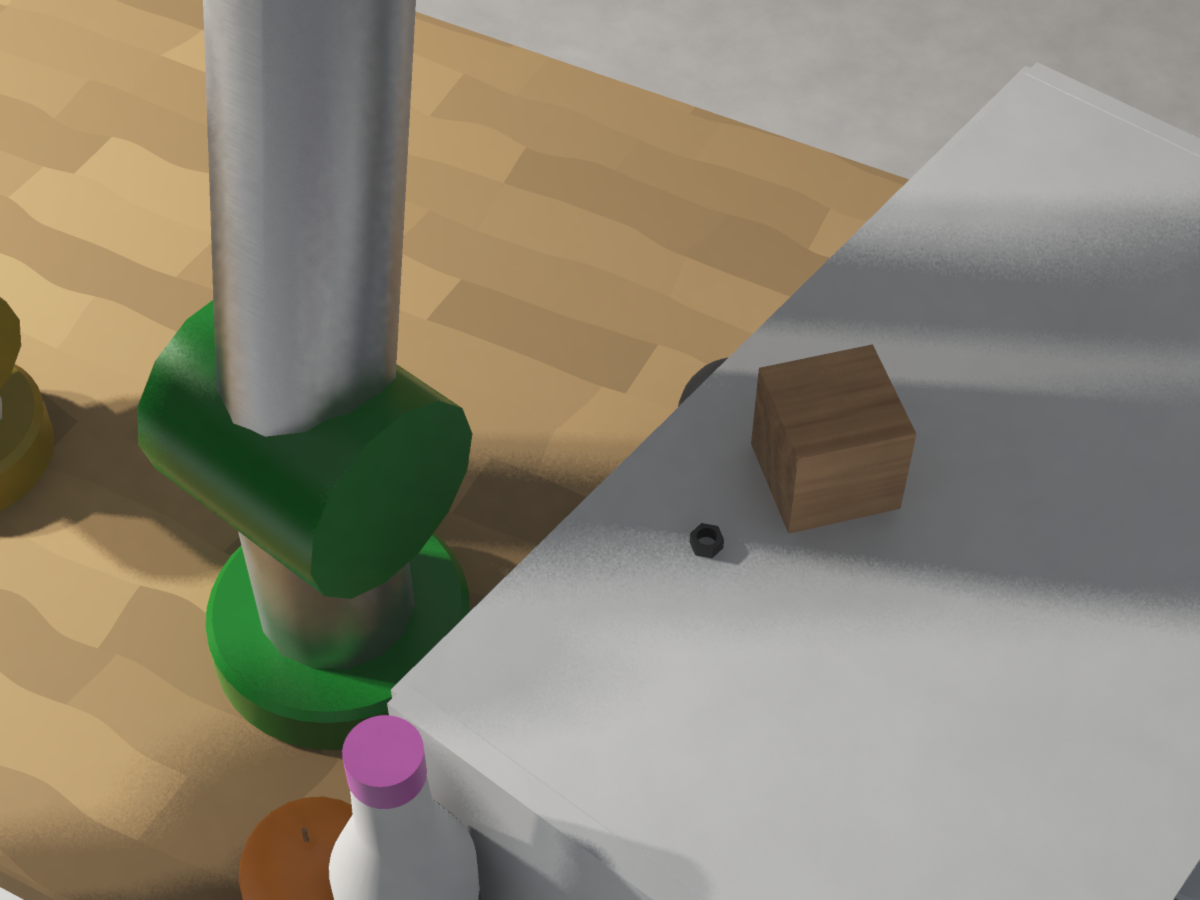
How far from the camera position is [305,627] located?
91.4 cm

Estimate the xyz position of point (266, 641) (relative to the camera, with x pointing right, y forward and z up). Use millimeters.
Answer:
(-169, 953, -97)

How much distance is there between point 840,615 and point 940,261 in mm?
216

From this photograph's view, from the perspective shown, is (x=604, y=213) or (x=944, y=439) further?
(x=604, y=213)

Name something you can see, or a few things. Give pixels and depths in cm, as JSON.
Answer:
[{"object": "block", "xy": [831, 438], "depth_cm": 77.6}]

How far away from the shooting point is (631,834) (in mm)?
720

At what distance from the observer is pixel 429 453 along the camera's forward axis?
2.764ft

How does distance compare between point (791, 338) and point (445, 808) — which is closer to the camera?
point (445, 808)

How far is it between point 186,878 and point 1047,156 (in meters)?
0.561

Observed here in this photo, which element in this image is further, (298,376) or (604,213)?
(604,213)

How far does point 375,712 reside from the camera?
3.053 ft

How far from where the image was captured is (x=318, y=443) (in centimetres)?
80.1

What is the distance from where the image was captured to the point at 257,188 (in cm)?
72.1

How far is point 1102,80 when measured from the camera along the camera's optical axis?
2.337m

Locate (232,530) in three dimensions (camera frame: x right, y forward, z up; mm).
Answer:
(-204, 1040, -45)

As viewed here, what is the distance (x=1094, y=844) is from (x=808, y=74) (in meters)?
1.740

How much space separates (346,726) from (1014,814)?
1.158ft

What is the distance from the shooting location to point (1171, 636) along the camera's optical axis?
777mm
